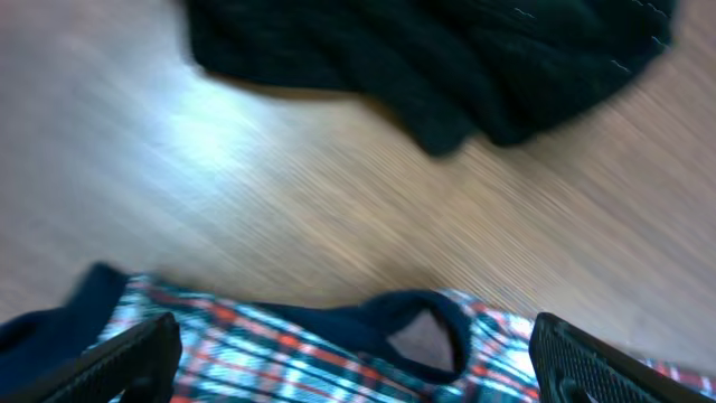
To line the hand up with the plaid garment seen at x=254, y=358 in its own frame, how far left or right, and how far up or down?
5.5 cm to the left; 8.8 cm down
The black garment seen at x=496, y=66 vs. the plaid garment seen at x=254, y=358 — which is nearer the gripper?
the plaid garment
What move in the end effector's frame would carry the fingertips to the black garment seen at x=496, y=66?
7.0 cm to the right; 5.4 cm up; 12.4 cm forward
